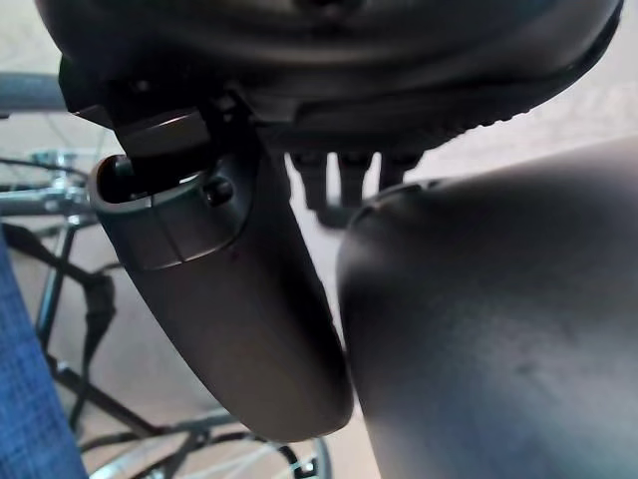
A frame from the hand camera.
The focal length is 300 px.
Find the distance between the surface at (204,374) and the surface at (489,216). Report lengths in mm. roughly 76 mm
Distance of the surface at (316,431) from the lens? Report lengths in mm. roughly 89 mm
How far is the surface at (411,230) away from the surface at (242,366)? Report lengths in mm. roughly 55 mm
Guess how far the surface at (204,374) is from the lens. Report lengths in mm. roughly 74 mm
Looking at this photo, what's the depth of the surface at (242,366)? Report lengths in mm. roughly 73 mm
Give the depth of the surface at (231,233) relative to the camera. Report lengths in mm. roughly 59 mm
